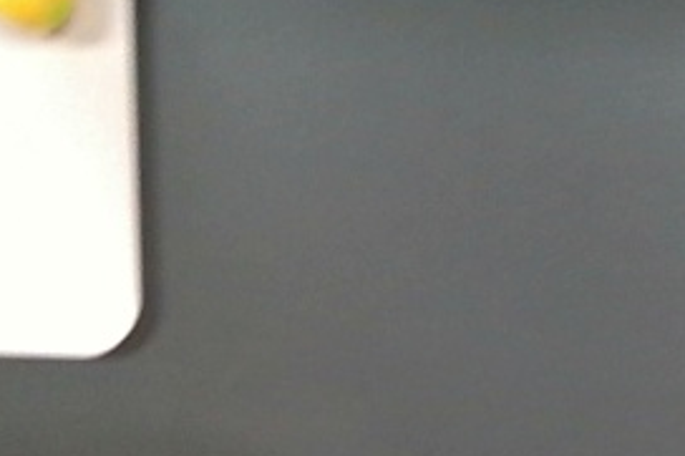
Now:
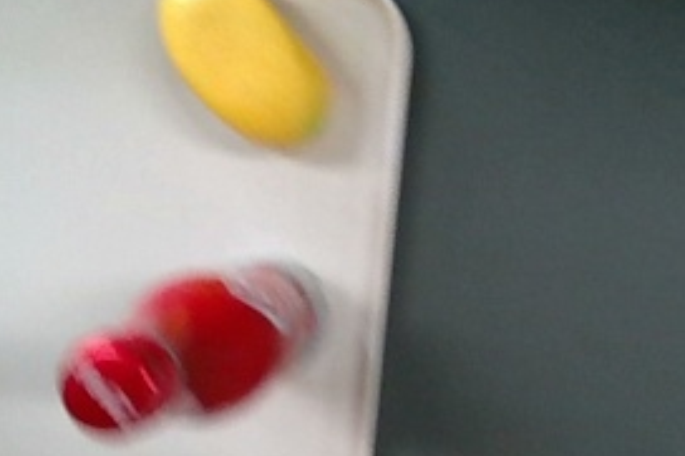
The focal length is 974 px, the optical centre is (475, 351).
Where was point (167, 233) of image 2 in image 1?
out of view
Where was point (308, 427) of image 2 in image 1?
[96, 246]
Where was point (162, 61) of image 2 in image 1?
out of view
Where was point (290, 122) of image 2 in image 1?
[35, 6]
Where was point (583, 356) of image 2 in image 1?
[292, 170]
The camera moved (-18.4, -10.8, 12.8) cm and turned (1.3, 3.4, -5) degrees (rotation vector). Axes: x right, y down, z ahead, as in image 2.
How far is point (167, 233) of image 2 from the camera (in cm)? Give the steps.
Same point in image 1: out of view, so can't triangulate
Depth by eye ≈ 43.9 cm
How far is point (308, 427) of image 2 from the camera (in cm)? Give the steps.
Same point in image 1: (96, 246)
Lens distortion: small
Corrected for the turn = (96, 246) rotated by (-1.3, -3.4, 5) degrees = (39, 230)
Shift in x = 39 − 308 = -269 px
Pixels from centre = 39 − 475 = -436 px
Depth = (focal length × move right − pixels from centre × move ahead) ÷ shift = (974 × (-18.4) − (-436) × 12.8) ÷ (-269) = (-17921.6 − (-5580.8)) ÷ (-269) = -12340.8 ÷ (-269) = 45.9 cm
